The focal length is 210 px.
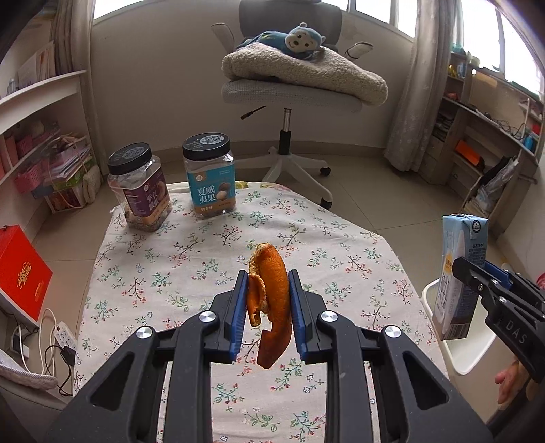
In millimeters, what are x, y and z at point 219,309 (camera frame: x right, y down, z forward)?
(-21, 37, 86)

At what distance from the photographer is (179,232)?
393 millimetres

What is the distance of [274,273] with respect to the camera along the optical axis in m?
0.106

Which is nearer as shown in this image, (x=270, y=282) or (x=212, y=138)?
(x=270, y=282)

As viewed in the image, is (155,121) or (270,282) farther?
(155,121)

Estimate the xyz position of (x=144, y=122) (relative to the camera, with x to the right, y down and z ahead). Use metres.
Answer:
(-0.734, -0.612, 0.973)

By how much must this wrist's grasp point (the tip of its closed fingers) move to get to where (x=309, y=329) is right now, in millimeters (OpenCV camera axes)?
(16, 5, -57)

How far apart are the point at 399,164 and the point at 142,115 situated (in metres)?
1.702

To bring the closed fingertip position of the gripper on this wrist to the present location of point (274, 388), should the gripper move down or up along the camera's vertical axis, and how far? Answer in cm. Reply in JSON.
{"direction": "down", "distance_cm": 17.5}

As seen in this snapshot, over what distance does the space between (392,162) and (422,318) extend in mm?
1325

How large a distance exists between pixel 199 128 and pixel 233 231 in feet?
3.216

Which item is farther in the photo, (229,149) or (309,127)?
(309,127)

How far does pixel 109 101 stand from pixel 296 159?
1152 mm

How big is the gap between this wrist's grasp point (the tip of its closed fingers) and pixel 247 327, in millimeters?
186

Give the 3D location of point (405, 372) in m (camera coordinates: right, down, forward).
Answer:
(0.044, 0.047, 0.043)

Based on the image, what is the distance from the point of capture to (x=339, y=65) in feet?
1.576

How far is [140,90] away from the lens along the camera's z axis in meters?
0.833

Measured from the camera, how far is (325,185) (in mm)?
1072

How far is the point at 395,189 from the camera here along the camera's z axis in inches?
44.33

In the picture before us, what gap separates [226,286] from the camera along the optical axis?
323 millimetres

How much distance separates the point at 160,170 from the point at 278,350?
1.294ft

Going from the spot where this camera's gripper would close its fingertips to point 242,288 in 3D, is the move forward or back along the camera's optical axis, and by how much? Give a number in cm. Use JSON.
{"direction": "back", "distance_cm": 2.9}

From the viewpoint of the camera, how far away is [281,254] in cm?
38.3

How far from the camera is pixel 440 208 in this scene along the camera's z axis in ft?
3.394

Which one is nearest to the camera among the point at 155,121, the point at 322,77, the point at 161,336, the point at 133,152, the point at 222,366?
the point at 161,336

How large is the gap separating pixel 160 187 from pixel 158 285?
7.79 inches

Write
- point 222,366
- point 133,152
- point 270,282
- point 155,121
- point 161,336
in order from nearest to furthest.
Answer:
point 161,336, point 270,282, point 222,366, point 133,152, point 155,121
